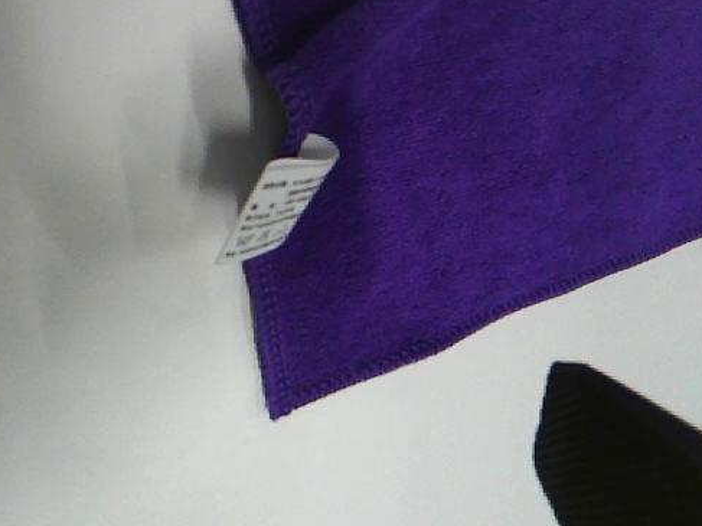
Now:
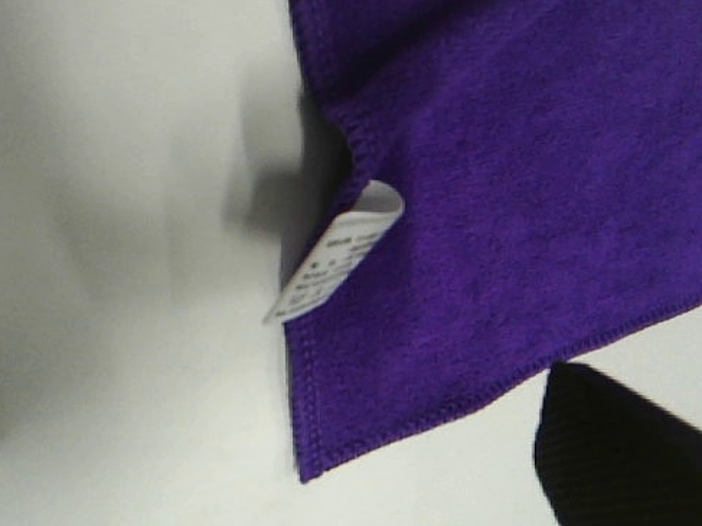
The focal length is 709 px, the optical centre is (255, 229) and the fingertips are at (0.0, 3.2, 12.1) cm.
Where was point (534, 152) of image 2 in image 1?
[475, 109]
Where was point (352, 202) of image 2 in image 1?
[292, 153]
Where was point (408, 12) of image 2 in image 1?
out of view
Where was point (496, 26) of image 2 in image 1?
out of view
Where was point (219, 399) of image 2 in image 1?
[189, 342]
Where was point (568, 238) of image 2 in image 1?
[518, 190]
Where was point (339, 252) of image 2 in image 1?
[278, 196]
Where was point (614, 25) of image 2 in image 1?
out of view
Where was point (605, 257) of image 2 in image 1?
[557, 208]
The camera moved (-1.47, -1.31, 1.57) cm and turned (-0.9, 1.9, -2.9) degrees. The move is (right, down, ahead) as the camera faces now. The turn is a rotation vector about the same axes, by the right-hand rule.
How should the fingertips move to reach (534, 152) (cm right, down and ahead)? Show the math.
In image 1: (475, 109)
Lens distortion: small
With the camera's turn undone = (475, 109) rotated by (0.9, -1.9, 2.9) degrees = (456, 109)
Shift in x = 456 − 534 = -78 px
Pixels from centre = 456 − 255 = 201 px
Depth = (focal length × move right − pixels from centre × move ahead) / shift = (709 × (-1.47) − 201 × 1.57) / (-78) = (-1042.23 − 315.57) / (-78) = -1357.8 / (-78) = 17.4 cm
Right of the camera = (x − centre x) × depth / focal length = (534 − 255) × 17.4 / 709 = 6.8 cm
Down from the camera = (y − centre y) × depth / focal length = (152 − 229) × 17.4 / 709 = -1.9 cm
Offset = (right, down, depth) − fingertips = (6.8, -1.9, 17.4) − (0.0, 3.2, 12.1) = (6.8, -5.1, 5.3) cm
Between the fingers? no
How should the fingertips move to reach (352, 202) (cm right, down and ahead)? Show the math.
In image 1: (292, 153)
Lens distortion: small
With the camera's turn undone = (292, 153) rotated by (0.9, -1.9, 2.9) degrees = (273, 143)
Shift in x = 273 − 352 = -79 px
Pixels from centre = 273 − 255 = 18 px
Depth = (focal length × move right − pixels from centre × move ahead) / shift = (709 × (-1.47) − 18 × 1.57) / (-79) = (-1042.23 − 28.26) / (-79) = -1070.49 / (-79) = 13.6 cm
Right of the camera = (x − centre x) × depth / focal length = (352 − 255) × 13.6 / 709 = 1.9 cm
Down from the camera = (y − centre y) × depth / focal length = (202 − 229) × 13.6 / 709 = -0.5 cm
Offset = (right, down, depth) − fingertips = (1.9, -0.5, 13.6) − (0.0, 3.2, 12.1) = (1.9, -3.7, 1.5) cm
Between the fingers? no
